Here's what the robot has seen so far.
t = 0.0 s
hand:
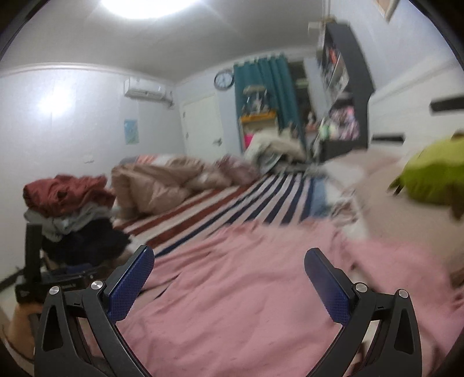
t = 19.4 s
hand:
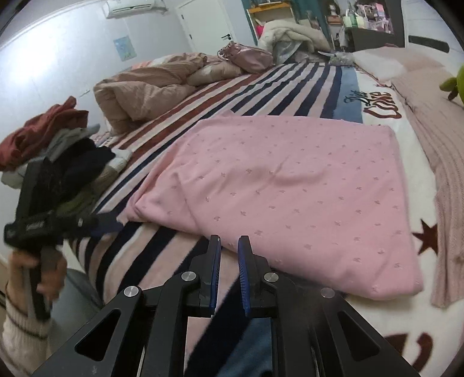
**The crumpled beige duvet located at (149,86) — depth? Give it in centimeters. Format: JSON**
{"estimate_cm": 66.7}

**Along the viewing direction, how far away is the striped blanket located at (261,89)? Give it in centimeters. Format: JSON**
{"estimate_cm": 61.3}

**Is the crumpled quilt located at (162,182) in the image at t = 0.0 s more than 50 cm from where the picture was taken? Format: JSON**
{"estimate": true}

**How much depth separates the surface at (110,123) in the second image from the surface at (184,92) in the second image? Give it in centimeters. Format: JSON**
{"estimate_cm": 17.0}

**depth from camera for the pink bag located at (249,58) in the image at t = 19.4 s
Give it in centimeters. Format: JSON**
{"estimate_cm": 83.1}

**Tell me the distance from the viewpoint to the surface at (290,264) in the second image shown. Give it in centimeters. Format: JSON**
{"estimate_cm": 13.5}

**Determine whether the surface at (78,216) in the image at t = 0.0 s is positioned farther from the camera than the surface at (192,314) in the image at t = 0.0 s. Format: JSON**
{"estimate": true}

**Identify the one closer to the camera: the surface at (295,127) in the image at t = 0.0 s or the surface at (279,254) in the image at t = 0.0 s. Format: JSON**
{"estimate": "surface at (279,254) in the image at t = 0.0 s"}

